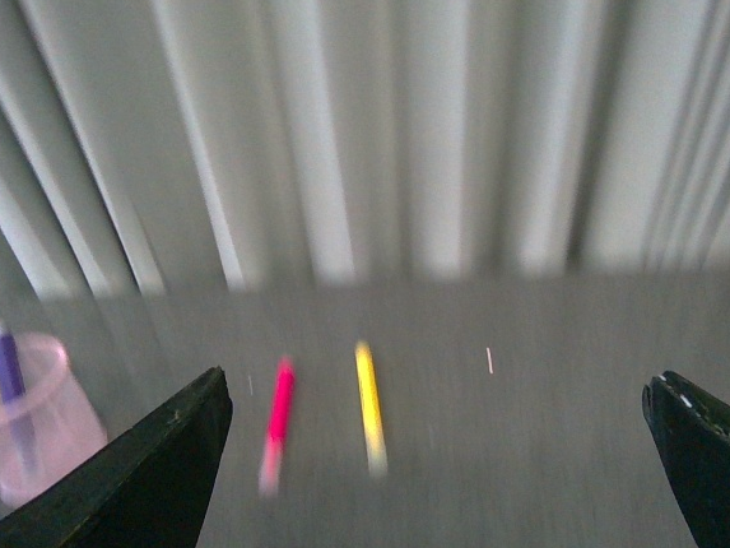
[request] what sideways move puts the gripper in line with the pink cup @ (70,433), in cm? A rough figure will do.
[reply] Left 26 centimeters
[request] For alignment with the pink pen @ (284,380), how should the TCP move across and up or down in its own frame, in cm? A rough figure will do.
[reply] Left 11 centimeters; down 26 centimeters
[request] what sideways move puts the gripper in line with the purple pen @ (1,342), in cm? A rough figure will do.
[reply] Left 30 centimeters
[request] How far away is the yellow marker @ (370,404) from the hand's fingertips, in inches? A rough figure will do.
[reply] Around 14 inches
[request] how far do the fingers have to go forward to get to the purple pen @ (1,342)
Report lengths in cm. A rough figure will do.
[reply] Around 22 centimeters
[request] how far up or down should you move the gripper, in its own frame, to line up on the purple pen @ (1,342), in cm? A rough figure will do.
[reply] Down 16 centimeters
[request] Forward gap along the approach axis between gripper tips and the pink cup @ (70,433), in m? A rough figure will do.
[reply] Around 0.21 meters
